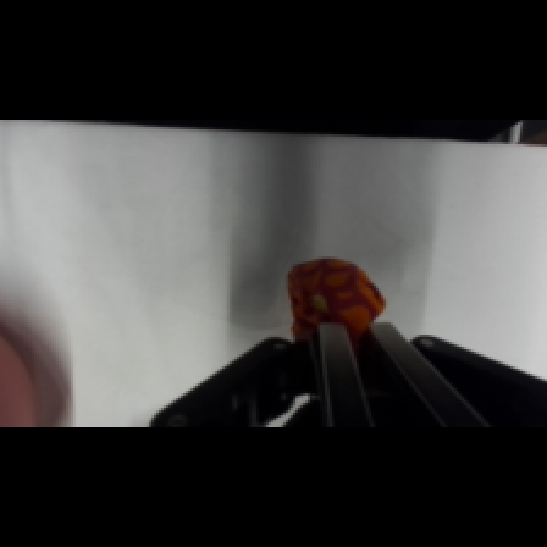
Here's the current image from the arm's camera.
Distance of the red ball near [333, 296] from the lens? 13.1cm
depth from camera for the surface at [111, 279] 19.8cm
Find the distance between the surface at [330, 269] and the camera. 14.2cm
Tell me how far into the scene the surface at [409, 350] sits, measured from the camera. 9.7cm
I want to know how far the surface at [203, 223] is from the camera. 19.5cm
